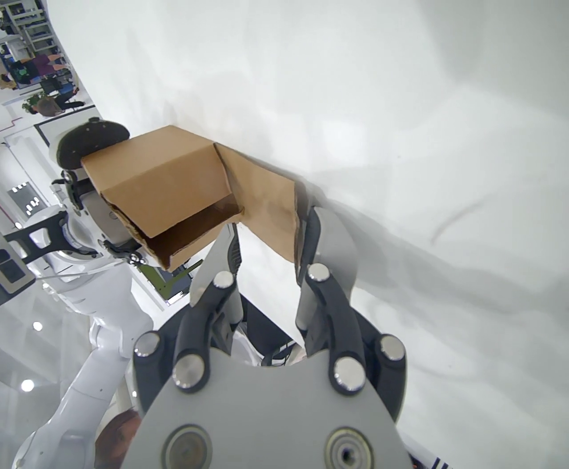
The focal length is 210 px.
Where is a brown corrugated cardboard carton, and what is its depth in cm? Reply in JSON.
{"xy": [172, 184], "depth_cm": 14.2}
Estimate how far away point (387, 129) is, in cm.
6.6
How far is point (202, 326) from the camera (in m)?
0.069
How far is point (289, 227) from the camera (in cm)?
12.9
